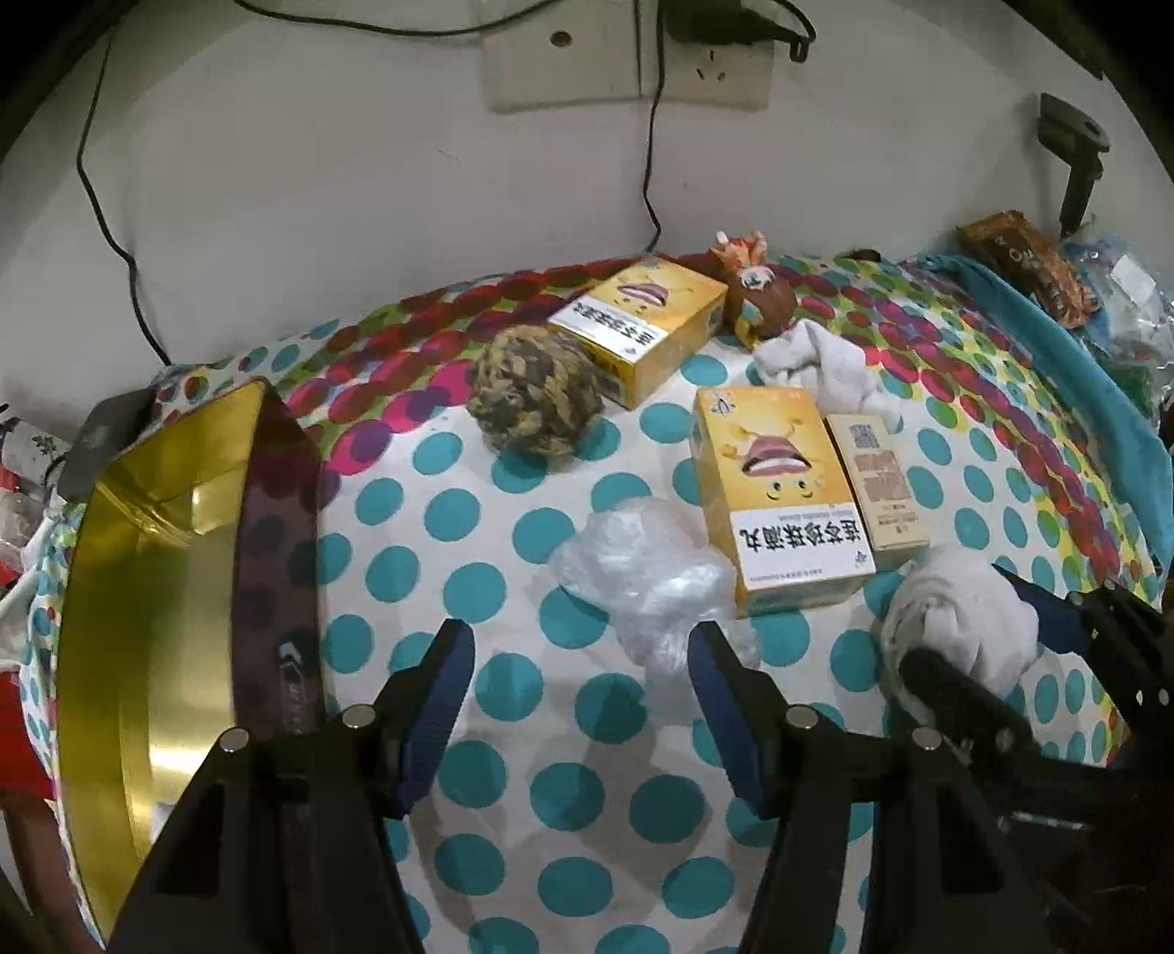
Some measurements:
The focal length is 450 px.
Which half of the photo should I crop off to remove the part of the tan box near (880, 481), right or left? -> right
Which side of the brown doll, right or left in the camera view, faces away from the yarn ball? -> right
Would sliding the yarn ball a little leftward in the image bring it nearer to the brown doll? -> no
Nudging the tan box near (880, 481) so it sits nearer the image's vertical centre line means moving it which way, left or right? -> left
